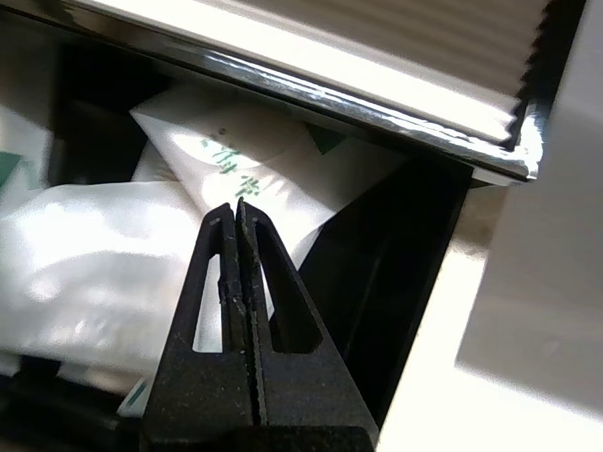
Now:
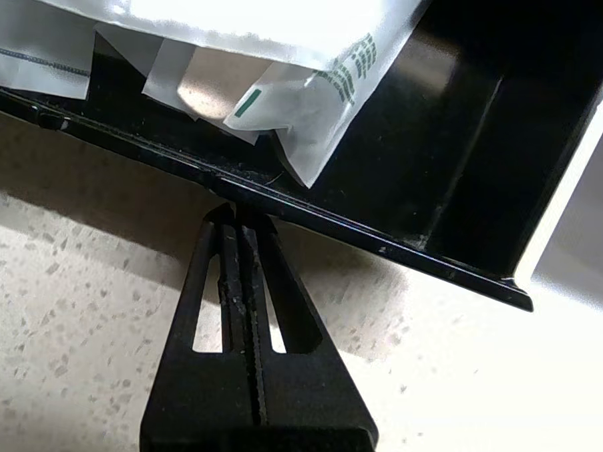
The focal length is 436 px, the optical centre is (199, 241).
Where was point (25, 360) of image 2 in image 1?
out of view
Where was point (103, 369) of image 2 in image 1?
out of view
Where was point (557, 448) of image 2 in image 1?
out of view
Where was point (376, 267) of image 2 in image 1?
hidden
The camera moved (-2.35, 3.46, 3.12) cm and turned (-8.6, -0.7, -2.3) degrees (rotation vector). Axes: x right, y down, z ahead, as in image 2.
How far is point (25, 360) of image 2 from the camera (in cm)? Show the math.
Same point in image 1: out of view, so can't triangulate
Depth by eye ~ 16.8 cm
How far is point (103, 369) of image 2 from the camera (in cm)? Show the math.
Same point in image 1: out of view, so can't triangulate
Depth by eye ~ 17.0 cm
